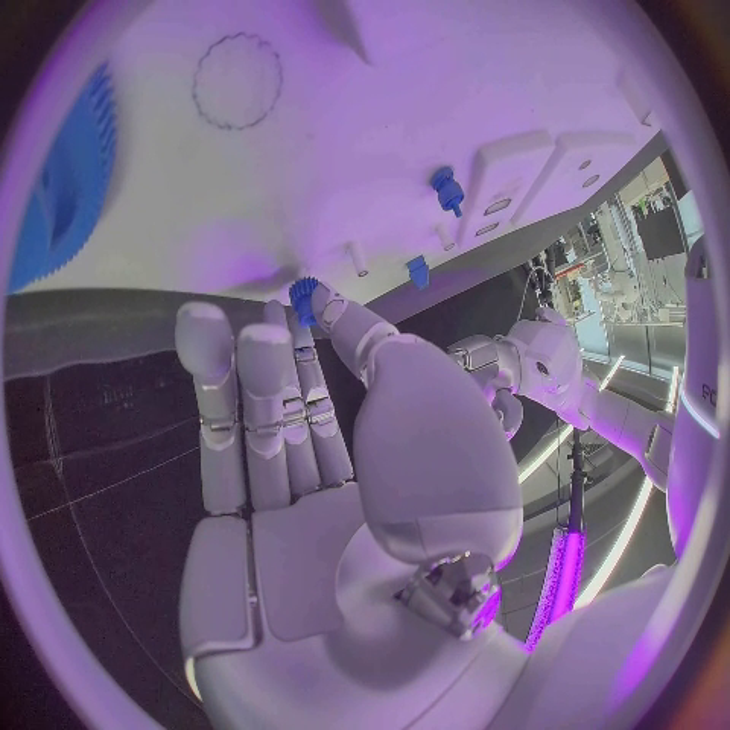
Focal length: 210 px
Operator: In this picture, how far from the camera is pixel 414,254?
Robot: about 19.1 cm
Operator: Could you estimate how far pixel 365,189 is from the camera?
Robot: about 8.9 cm
Operator: From the camera's viewpoint, is pixel 379,274 closer in than pixel 367,180? (Y/N)
Robot: N
Operator: Which is the more faraway one, pixel 224,165 or pixel 499,242?
Robot: pixel 499,242
Operator: Along the viewing direction, how far away is pixel 241,256?
Robot: about 9.5 cm
Operator: I need the actual distance from pixel 379,274 to pixel 365,189, not the on-screen one.
Robot: about 12.2 cm
